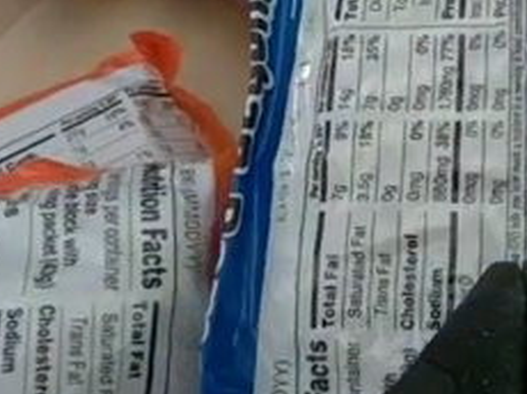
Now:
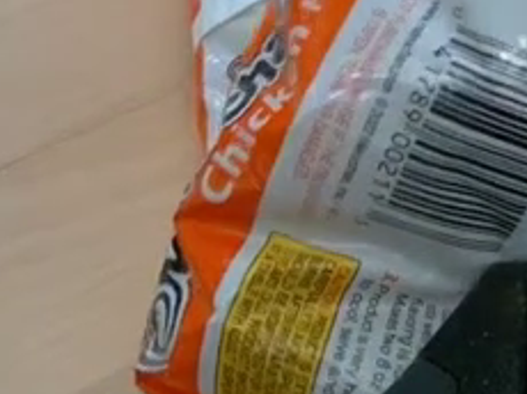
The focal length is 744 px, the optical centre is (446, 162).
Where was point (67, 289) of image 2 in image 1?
out of view
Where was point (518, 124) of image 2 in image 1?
out of view
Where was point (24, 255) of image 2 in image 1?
out of view
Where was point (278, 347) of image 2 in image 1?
out of view
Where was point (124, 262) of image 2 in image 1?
out of view
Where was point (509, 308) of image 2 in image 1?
on the gripper
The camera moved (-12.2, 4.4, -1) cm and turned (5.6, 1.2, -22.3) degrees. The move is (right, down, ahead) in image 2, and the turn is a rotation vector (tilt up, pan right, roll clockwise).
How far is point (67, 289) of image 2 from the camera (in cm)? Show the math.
In image 1: out of view, so can't triangulate
Depth ≈ 13.4 cm
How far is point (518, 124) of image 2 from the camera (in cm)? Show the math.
In image 1: out of view, so can't triangulate
Depth ≈ 10.4 cm
